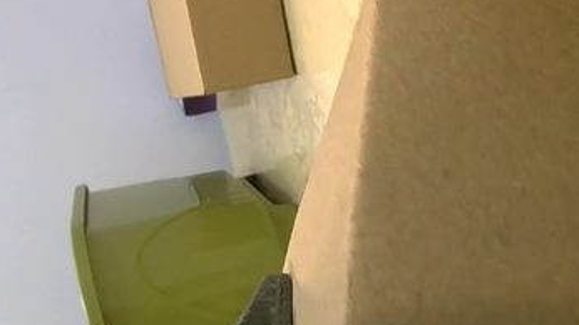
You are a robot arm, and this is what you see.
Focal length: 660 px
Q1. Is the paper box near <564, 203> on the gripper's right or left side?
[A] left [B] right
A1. [B] right

